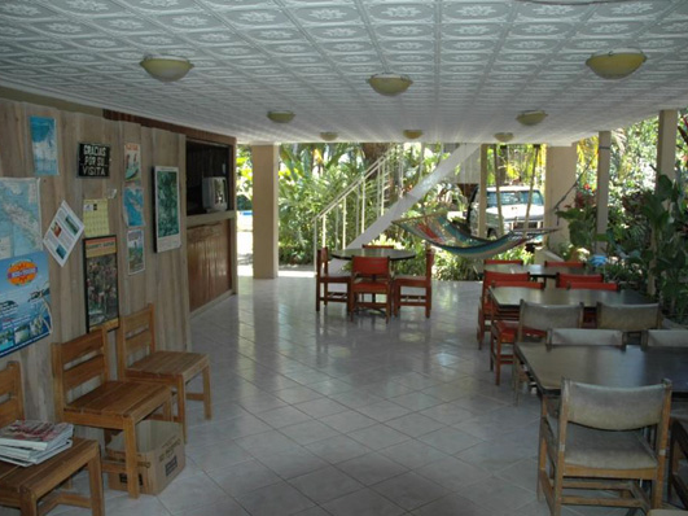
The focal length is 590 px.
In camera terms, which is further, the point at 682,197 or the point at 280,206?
the point at 280,206

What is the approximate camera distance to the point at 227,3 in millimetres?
2667

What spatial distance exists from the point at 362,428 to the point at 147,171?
7.88 ft

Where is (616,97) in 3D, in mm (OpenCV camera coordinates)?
(2420, -1423, 5268)

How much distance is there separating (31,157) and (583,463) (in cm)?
311

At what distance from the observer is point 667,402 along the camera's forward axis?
259 cm

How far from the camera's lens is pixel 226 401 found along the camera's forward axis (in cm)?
466

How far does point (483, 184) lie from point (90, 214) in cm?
860

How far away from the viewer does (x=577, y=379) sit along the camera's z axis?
298 centimetres

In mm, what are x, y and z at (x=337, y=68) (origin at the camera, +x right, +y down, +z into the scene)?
(-44, -1300, 4055)

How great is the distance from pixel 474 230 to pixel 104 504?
11617 mm

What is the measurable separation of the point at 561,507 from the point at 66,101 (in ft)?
17.2

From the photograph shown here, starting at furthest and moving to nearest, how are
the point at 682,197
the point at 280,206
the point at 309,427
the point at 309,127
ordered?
the point at 280,206 > the point at 309,127 > the point at 682,197 > the point at 309,427

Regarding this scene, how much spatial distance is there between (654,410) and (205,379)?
289 centimetres

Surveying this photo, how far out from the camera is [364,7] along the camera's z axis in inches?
106

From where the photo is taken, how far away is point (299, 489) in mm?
3308

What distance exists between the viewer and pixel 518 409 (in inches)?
177

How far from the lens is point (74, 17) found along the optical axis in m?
2.91

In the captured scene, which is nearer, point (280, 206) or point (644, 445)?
point (644, 445)

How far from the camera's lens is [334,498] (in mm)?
3221

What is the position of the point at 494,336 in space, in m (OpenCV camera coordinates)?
(1.35, 0.70, 5.30)

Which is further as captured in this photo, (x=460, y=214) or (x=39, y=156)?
(x=460, y=214)

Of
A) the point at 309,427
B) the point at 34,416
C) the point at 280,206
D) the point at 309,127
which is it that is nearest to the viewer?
the point at 34,416
